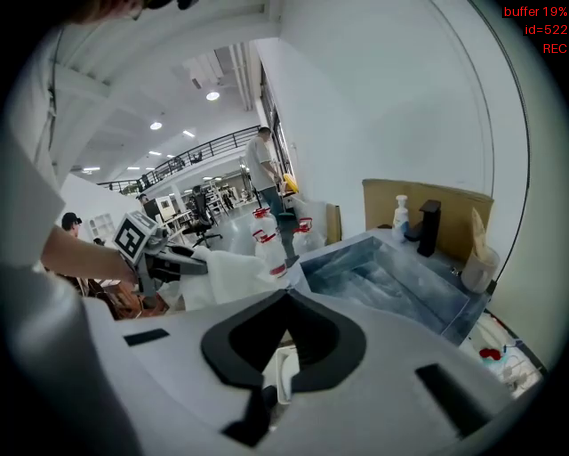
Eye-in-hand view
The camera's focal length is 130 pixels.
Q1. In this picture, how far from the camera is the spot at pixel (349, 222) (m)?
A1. roughly 0.996 m

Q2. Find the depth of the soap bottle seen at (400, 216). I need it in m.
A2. roughly 0.386 m

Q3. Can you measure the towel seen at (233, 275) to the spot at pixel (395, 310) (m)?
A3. roughly 0.493 m

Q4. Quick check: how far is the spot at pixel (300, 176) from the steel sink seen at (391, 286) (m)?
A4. roughly 1.847 m

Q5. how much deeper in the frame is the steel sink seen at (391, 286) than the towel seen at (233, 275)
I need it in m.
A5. roughly 0.166 m

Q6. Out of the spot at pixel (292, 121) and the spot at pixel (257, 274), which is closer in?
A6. the spot at pixel (257, 274)

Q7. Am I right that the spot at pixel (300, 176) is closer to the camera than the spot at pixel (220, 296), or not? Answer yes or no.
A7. no

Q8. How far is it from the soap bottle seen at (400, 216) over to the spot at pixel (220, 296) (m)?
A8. roughly 0.573 m

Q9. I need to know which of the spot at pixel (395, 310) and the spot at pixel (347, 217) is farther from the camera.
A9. the spot at pixel (347, 217)

